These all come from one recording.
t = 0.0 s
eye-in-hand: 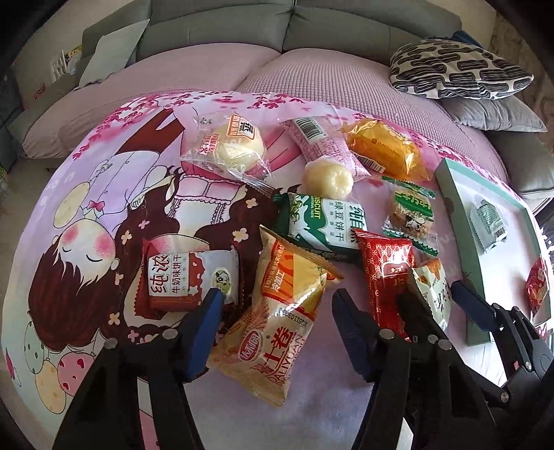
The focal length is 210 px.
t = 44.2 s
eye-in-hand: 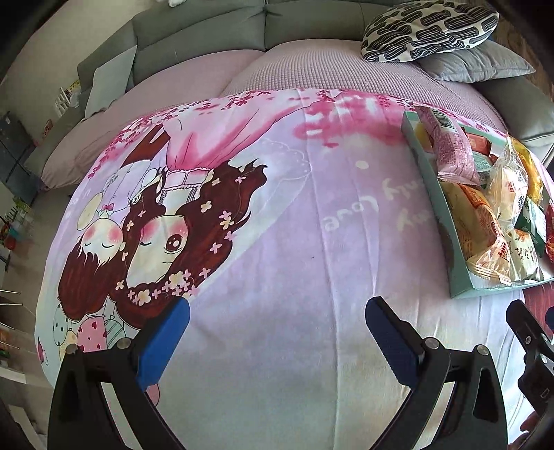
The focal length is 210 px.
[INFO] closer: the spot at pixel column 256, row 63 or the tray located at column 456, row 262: The tray located at column 456, row 262
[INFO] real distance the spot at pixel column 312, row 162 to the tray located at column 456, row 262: 17 cm
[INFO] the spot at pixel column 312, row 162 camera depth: 21 cm
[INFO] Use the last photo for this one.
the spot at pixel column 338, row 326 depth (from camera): 14 cm
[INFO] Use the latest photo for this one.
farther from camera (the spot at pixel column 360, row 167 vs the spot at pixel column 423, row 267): The spot at pixel column 360, row 167
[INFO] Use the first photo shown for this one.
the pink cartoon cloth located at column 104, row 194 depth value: 17 cm
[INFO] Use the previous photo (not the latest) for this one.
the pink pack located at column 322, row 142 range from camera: 19 cm
